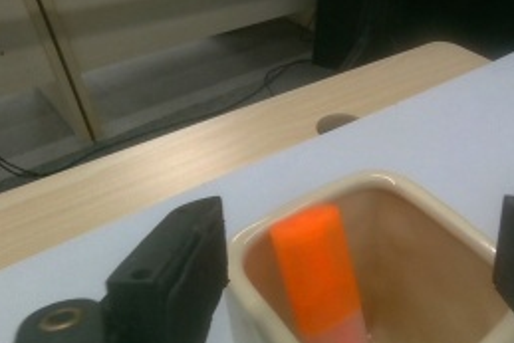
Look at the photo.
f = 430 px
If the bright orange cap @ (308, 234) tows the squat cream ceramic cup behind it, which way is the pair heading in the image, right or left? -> left
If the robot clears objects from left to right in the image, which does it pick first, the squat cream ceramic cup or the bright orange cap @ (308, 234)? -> the bright orange cap
